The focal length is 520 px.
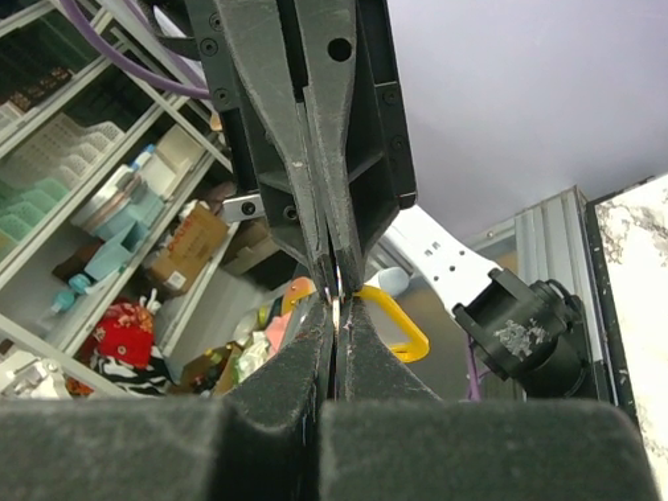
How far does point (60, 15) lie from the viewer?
227.2cm

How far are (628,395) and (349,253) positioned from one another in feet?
1.444

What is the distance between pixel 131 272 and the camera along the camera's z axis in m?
2.108

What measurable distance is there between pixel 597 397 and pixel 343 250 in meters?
0.441

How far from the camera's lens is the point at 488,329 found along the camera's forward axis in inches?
17.51

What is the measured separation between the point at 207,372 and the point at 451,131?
1.791m

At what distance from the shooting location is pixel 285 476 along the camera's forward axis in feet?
0.168

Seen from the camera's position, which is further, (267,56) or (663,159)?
(663,159)

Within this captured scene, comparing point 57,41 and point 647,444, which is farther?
point 57,41

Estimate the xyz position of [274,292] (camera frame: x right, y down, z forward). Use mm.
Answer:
(-320, 229, 2851)

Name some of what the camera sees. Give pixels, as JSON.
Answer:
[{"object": "yellow keyring", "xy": [396, 325]}]

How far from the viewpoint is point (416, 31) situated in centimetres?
59.4

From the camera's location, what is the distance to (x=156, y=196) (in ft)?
7.604

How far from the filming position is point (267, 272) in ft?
9.654

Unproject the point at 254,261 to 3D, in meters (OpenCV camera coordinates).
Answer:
(-0.430, 0.057, 2.870)

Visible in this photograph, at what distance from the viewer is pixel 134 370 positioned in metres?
1.915

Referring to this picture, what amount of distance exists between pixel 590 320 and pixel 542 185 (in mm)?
230

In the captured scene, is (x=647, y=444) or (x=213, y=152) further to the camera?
(x=213, y=152)
